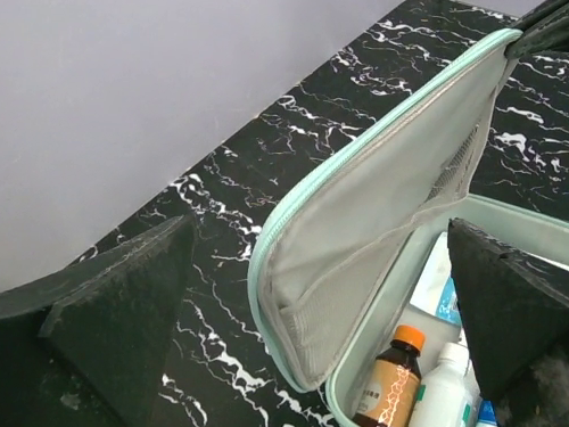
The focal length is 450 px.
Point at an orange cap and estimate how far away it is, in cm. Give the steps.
Position in the image: (409, 334)
Endpoints: (397, 329), (423, 342)
Size in the image = √((423 - 397)² + (342 - 329)²) = 29 px
Real size ≈ 2.7 cm
Distance = focal length × real size / size in the image = 450 × 2.7 / 29 = 41.9 cm
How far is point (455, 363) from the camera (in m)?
0.39
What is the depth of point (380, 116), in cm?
67.4
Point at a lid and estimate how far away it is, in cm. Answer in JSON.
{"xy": [330, 239], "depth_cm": 23.9}
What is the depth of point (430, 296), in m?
0.45
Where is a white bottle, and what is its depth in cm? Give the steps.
Position in the image: (442, 410)
Endpoints: (419, 389), (471, 404)
Size in the image = √((471 - 419)² + (404 - 389)²) = 54 px
Real size ≈ 4.4 cm
Distance = focal length × real size / size in the image = 450 × 4.4 / 54 = 36.7 cm
